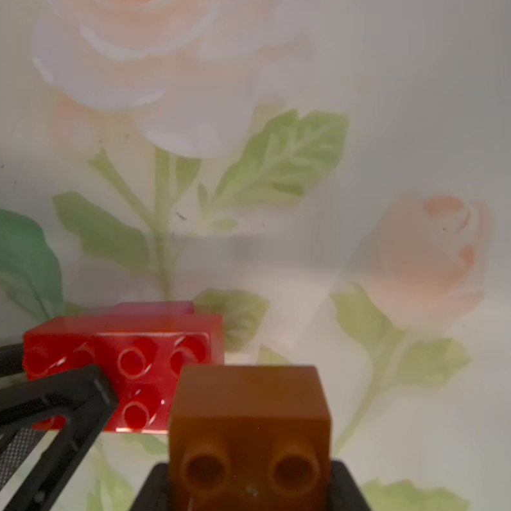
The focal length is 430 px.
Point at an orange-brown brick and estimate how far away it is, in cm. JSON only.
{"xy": [251, 416], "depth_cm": 8.3}
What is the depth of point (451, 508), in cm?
16.8
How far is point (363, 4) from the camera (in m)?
0.157
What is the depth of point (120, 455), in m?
0.186
